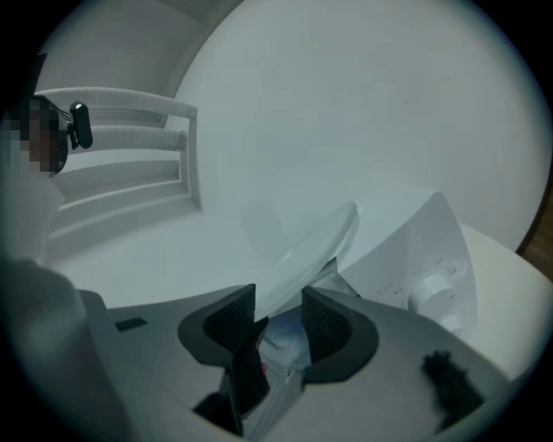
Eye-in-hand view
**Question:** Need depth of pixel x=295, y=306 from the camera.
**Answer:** Roughly 15.8 centimetres.

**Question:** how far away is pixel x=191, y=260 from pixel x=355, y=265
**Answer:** Roughly 69.2 centimetres.

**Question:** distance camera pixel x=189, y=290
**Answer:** Roughly 46.2 centimetres.

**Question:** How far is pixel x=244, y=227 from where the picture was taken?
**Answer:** Roughly 65.4 centimetres.

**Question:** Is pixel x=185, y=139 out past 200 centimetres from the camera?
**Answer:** No.

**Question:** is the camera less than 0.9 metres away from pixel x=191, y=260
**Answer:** Yes.

